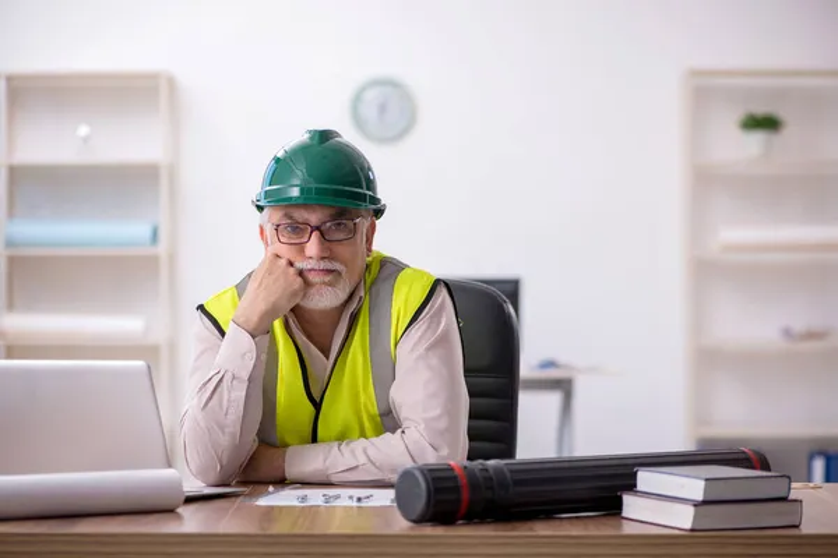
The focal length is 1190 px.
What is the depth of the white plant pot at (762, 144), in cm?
536.3
